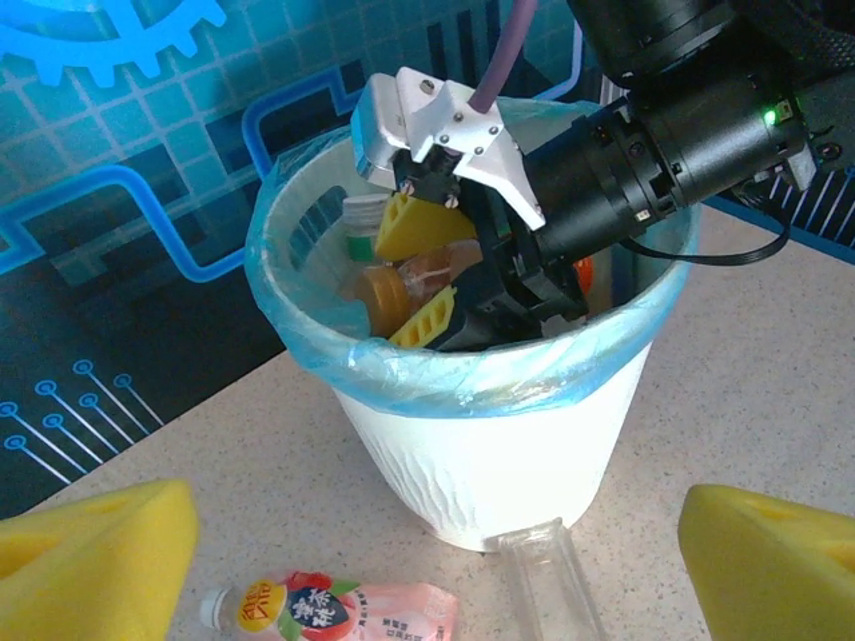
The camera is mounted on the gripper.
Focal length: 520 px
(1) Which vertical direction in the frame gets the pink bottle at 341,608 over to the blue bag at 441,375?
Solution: up
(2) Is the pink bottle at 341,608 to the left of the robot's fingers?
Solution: Yep
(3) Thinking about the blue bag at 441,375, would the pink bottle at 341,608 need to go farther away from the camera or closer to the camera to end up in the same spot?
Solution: closer
